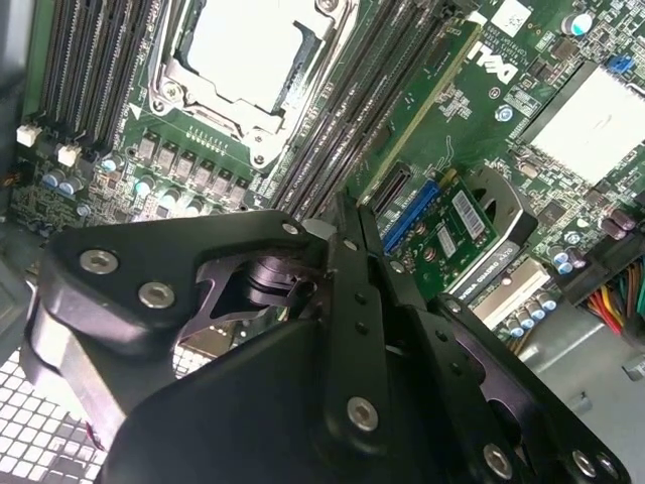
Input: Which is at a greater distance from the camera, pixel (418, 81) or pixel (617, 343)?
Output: Pixel (617, 343) is further away.
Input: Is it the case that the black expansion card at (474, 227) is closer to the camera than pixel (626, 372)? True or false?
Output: True
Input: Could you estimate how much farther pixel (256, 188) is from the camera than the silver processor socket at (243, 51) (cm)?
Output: 4.4 centimetres behind.
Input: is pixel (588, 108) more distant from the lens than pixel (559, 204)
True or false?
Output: False
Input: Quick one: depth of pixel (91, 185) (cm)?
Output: 22.6 centimetres, roughly.
